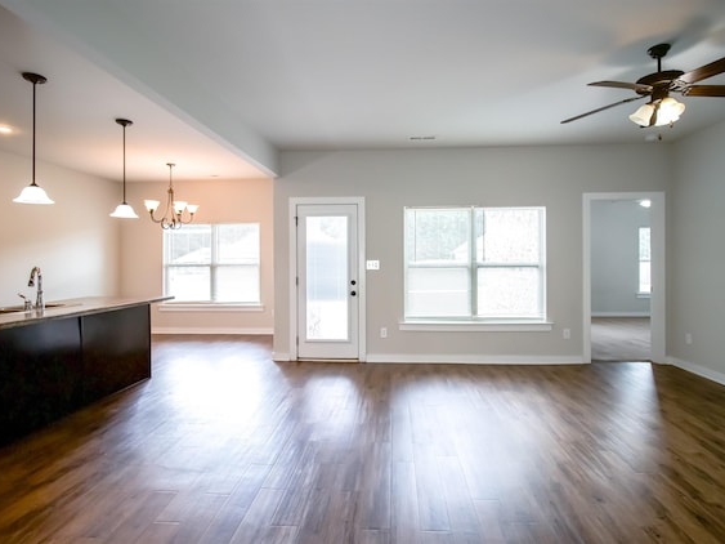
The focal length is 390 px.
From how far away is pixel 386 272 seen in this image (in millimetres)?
5121

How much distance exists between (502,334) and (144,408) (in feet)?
13.2

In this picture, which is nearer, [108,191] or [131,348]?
[131,348]

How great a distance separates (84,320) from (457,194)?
427 cm

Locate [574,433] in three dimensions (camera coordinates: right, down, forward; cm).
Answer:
(162, 123, 294)

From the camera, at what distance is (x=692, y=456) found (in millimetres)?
2548

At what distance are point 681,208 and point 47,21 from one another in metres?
6.09

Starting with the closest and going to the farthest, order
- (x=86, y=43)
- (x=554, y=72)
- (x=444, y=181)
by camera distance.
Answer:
(x=86, y=43) < (x=554, y=72) < (x=444, y=181)

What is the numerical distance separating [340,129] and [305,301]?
220 cm

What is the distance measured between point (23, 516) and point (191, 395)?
1862mm

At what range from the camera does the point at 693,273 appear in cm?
450

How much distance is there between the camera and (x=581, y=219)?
4.90 m

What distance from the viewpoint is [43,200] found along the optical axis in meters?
3.23

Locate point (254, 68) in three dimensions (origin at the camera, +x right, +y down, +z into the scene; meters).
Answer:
(-0.82, -1.54, 3.02)

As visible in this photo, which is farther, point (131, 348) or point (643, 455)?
point (131, 348)

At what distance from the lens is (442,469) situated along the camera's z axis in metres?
2.46

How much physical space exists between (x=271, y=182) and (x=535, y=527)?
639 cm

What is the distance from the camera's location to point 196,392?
4037 millimetres

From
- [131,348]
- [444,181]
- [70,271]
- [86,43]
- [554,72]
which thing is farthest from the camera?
[70,271]

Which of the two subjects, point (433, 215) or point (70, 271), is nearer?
point (433, 215)

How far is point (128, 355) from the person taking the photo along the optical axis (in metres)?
4.21

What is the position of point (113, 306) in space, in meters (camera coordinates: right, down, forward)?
(-2.29, 0.32, 3.70)

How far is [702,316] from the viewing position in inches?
172
